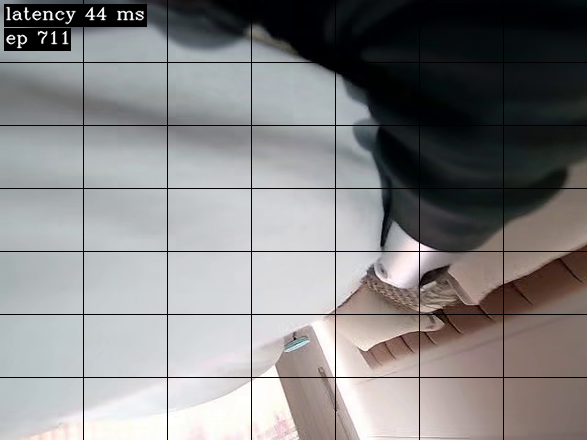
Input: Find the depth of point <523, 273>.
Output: 890 mm
